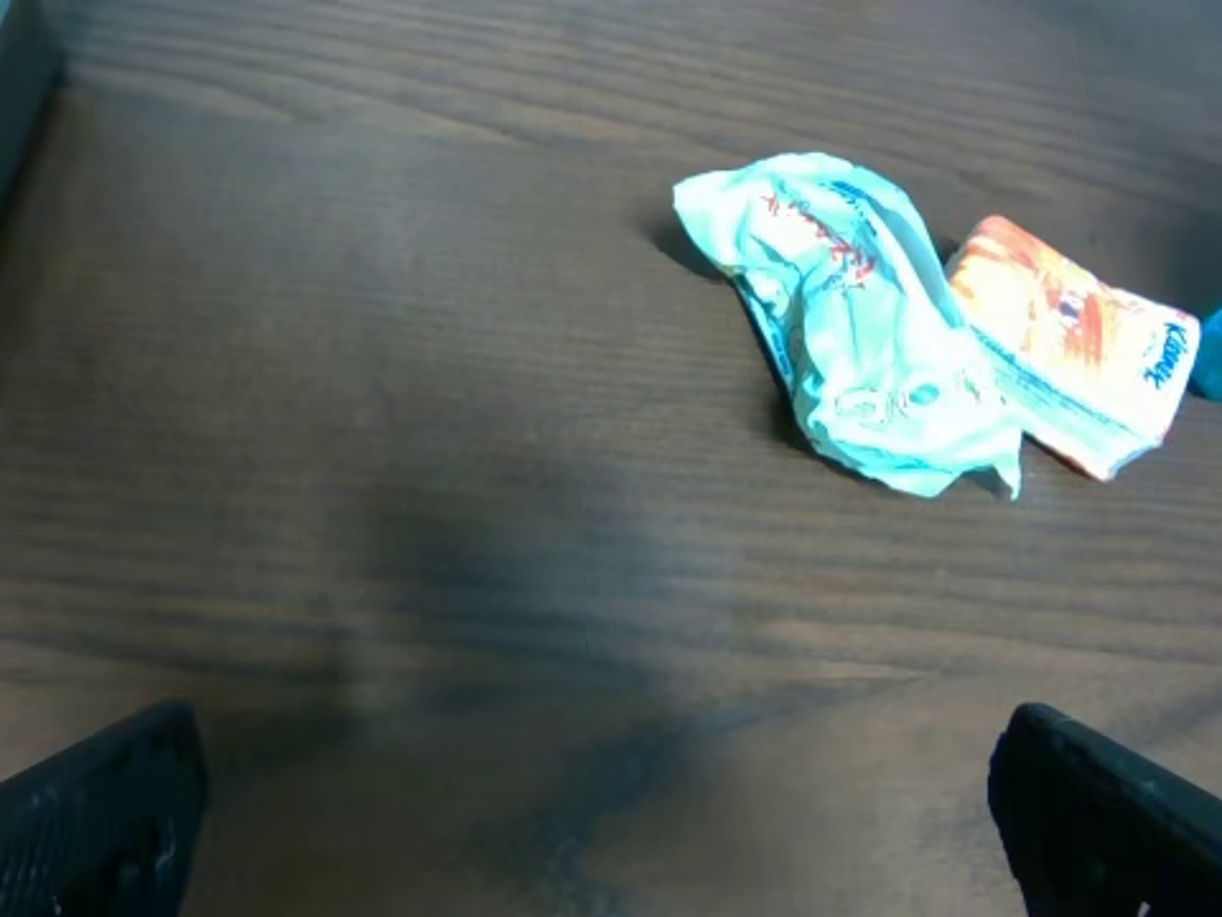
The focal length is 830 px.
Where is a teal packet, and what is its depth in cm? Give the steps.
Pixel: (800, 220)
Endpoints: (766, 160), (951, 479)
Span in the image = sqrt((951 - 766)^2 + (479 - 160)^2) = 369 px
Real span ≈ 10.2 cm
Depth = focal length * real span / span in the image = 830 * 10.2 / 369 = 22.9 cm
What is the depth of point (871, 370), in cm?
20.8
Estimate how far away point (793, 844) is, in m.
0.179
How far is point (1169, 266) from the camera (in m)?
0.304
